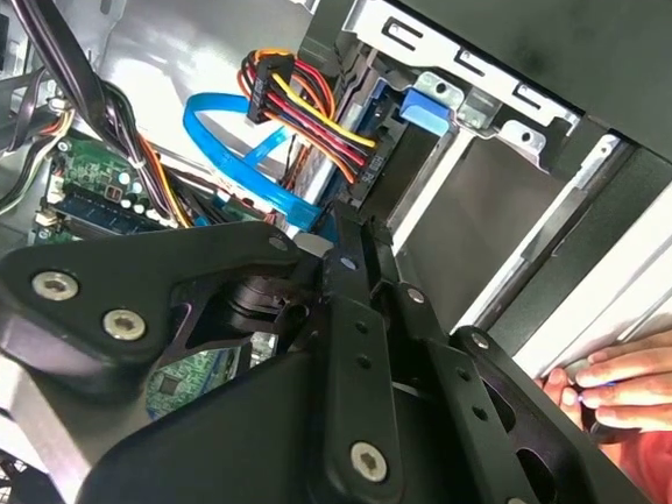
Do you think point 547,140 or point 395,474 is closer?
point 395,474

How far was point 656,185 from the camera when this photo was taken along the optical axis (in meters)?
0.159

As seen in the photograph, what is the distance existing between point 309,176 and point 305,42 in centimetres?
7.6

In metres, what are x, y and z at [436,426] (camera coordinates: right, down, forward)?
(0.019, 0.034, 0.088)

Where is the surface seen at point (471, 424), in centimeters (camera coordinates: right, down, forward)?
(2.4, 3.1, 8.2)

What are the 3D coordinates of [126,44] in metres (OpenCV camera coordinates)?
(-0.134, -0.132, 0.291)

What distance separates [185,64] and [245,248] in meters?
0.239

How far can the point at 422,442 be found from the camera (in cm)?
8.3

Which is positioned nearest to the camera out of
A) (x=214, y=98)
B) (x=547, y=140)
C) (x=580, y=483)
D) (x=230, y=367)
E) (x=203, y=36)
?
(x=580, y=483)

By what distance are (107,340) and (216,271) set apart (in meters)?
0.030

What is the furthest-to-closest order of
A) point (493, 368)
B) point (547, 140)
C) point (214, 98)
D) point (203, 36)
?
point (203, 36)
point (214, 98)
point (547, 140)
point (493, 368)

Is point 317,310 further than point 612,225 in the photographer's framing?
No

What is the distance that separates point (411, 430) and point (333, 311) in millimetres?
27

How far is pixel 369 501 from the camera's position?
6.0cm

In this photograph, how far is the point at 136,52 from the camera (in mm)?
293

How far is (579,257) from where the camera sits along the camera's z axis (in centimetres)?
17.1

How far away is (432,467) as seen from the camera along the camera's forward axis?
7.9 cm

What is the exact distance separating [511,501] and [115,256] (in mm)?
77

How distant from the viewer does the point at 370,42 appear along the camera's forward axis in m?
0.141

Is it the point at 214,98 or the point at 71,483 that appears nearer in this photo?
the point at 71,483

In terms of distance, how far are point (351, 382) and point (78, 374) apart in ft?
0.139

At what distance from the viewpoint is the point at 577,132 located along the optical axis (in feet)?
0.508

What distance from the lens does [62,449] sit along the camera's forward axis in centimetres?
6.4
